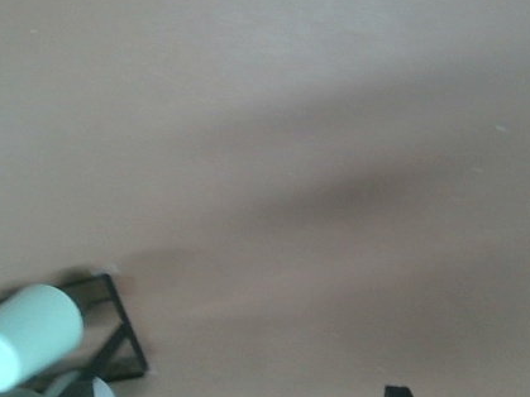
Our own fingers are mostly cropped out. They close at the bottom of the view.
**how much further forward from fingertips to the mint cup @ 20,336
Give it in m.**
0.236m

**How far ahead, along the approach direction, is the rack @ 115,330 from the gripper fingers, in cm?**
35.9cm

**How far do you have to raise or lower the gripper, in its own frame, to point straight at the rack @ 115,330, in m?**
Down 0.105m

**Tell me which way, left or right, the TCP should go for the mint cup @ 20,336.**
Left

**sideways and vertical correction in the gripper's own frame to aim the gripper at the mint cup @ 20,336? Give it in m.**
Left 0.199m and down 0.066m

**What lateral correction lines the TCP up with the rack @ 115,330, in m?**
Left 0.161m

